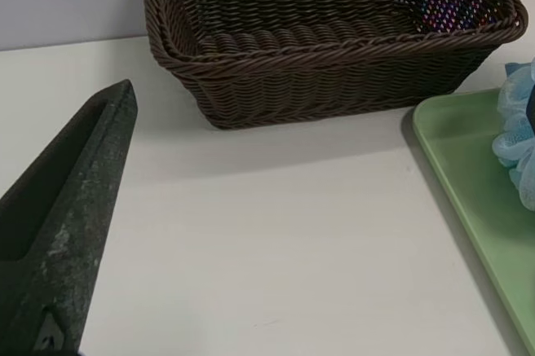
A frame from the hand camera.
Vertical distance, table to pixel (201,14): 34mm
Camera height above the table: 324mm
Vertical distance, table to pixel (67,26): 22mm
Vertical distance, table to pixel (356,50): 98mm
